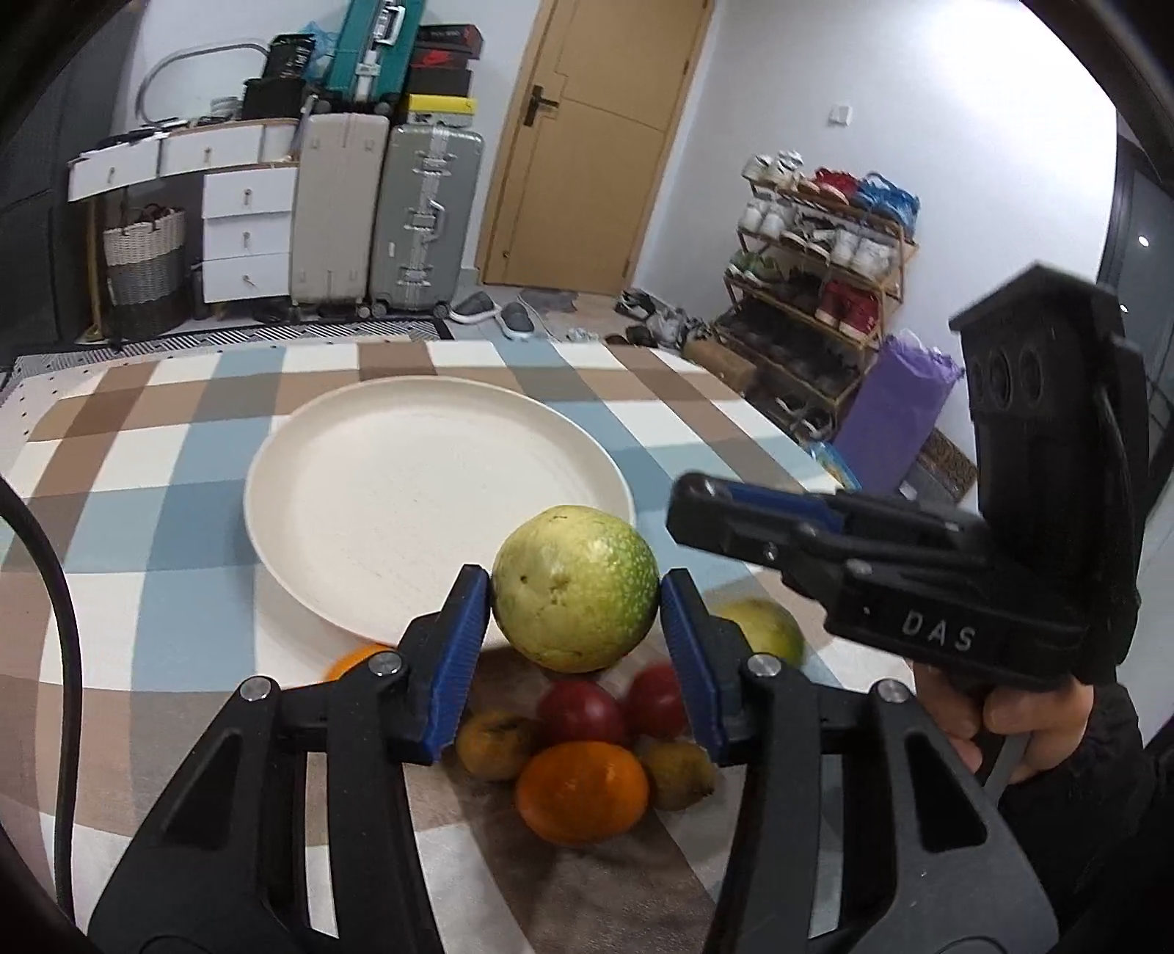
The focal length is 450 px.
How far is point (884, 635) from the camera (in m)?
0.084
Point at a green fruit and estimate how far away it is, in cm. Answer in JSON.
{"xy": [577, 581], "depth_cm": 10.9}
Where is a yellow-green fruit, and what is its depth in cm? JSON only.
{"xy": [682, 773], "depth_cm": 12.3}
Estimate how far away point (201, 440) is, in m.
0.217
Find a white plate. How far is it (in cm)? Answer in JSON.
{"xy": [389, 485], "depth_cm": 23.2}
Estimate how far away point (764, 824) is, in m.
0.041
